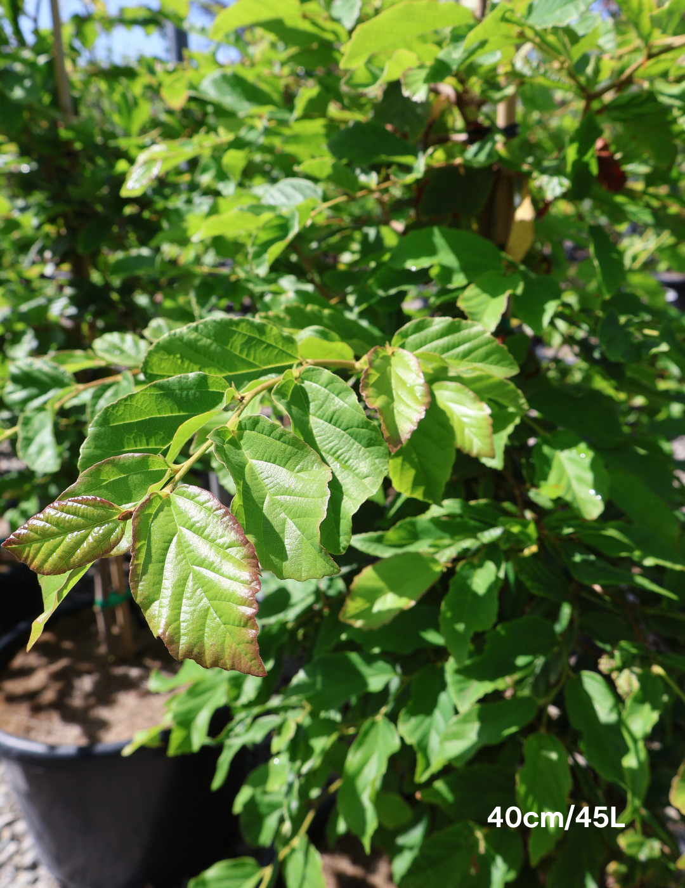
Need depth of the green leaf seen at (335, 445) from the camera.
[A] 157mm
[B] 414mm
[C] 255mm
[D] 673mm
[B]
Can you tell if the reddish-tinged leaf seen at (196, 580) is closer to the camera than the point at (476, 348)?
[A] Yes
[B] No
[A]
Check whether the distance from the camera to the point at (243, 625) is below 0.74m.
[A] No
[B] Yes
[B]
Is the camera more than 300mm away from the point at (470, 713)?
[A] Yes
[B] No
[A]
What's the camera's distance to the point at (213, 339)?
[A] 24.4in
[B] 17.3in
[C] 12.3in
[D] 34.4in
[B]
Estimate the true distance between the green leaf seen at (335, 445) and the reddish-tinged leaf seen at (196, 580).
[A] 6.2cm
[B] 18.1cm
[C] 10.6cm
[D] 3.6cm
[C]
